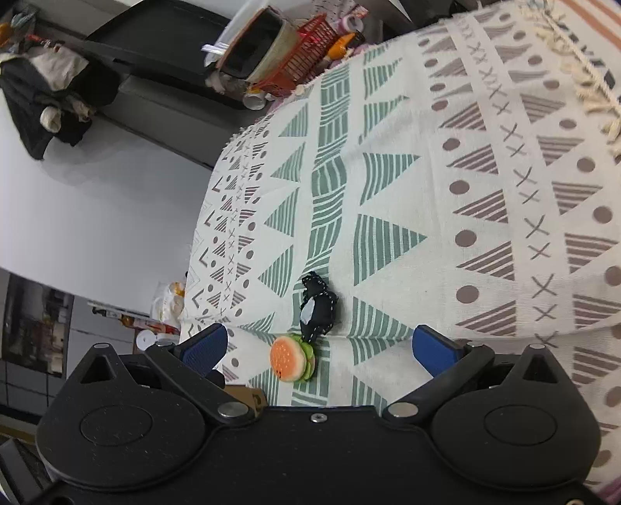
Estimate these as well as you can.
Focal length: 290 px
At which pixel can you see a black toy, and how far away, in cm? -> (319, 313), 25 cm
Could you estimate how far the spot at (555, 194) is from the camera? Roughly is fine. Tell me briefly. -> Around 16 cm.
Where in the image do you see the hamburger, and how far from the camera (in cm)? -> (292, 358), 26 cm
